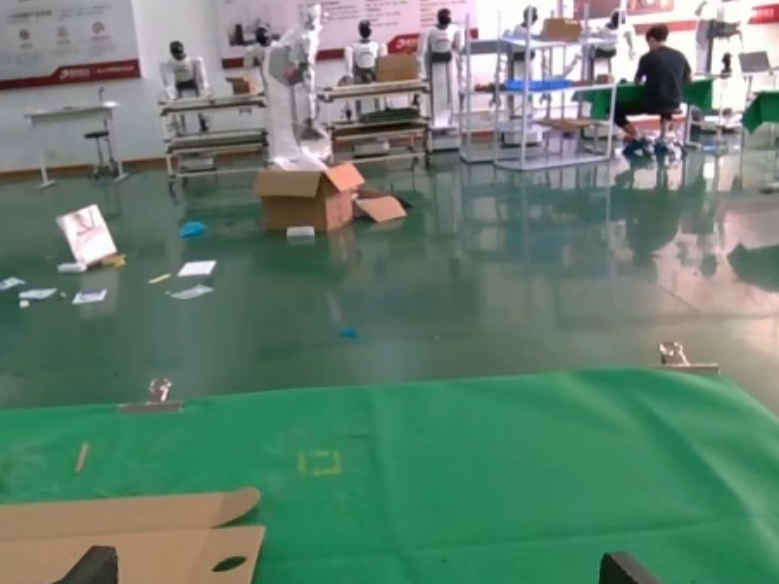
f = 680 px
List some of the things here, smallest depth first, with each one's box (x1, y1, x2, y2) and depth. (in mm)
1. white paper sheet: [178, 261, 216, 276], 4000 mm
2. white humanoid robot: [282, 3, 326, 140], 5502 mm
3. white humanoid robot: [592, 9, 636, 78], 6497 mm
4. white humanoid robot: [161, 41, 211, 135], 6802 mm
5. white humanoid robot: [418, 9, 463, 130], 6803 mm
6. white humanoid robot: [344, 21, 387, 119], 6965 mm
7. small white table: [26, 102, 128, 190], 7166 mm

